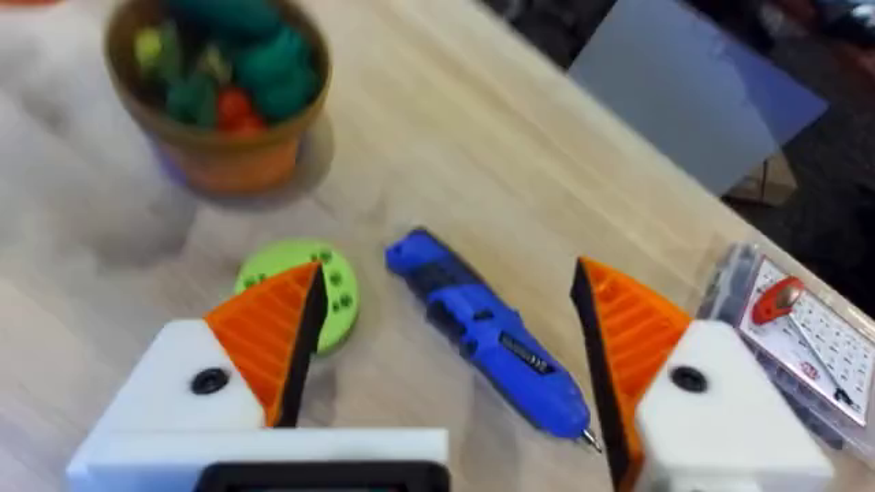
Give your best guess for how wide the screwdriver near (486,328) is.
5.4 centimeters or so.
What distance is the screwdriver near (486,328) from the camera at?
Around 38.4 centimeters.
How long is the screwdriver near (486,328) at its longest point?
Best guess, 22.2 centimeters.
